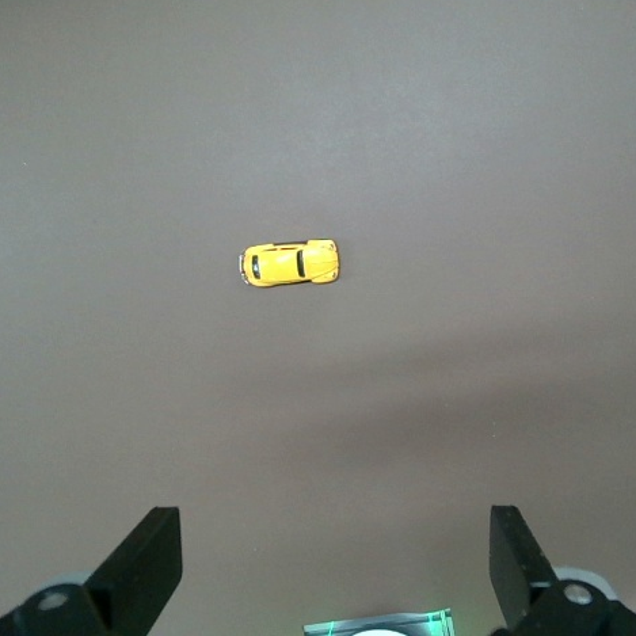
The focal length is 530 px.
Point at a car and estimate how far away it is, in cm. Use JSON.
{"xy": [288, 263], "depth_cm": 56.4}
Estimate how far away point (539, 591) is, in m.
0.112
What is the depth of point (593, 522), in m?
0.641
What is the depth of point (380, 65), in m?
0.555
